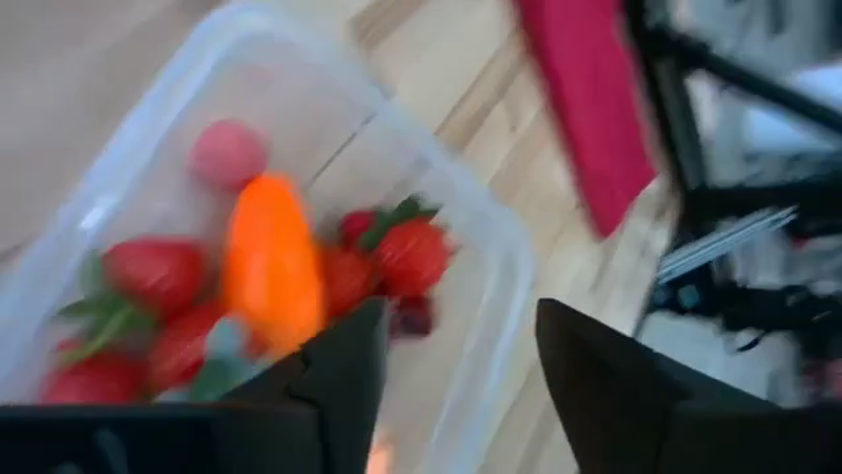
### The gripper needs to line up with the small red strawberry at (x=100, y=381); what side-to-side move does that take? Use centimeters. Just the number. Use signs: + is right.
-11.2

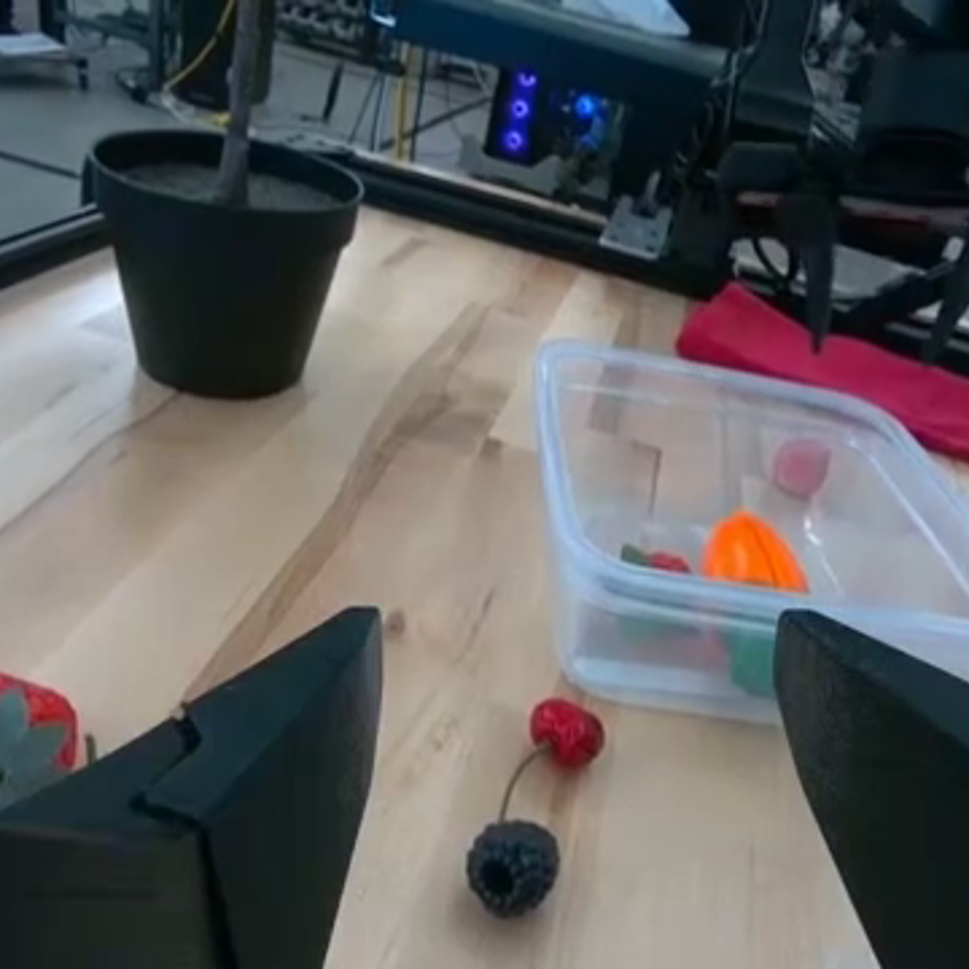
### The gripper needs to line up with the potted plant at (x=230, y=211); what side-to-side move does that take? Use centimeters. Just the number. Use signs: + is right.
-12.2

